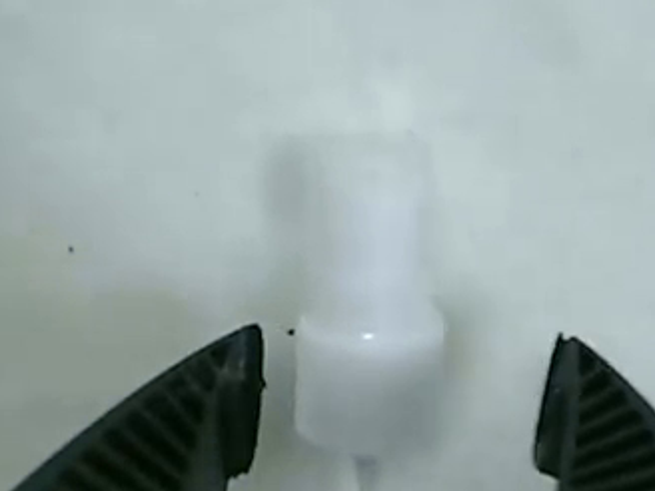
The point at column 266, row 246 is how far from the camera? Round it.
About 14cm.
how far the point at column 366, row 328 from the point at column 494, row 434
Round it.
About 3cm.
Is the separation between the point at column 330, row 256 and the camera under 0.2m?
Yep.
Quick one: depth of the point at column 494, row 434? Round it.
About 15cm.
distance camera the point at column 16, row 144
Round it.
About 14cm.
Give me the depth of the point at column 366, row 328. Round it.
About 14cm.
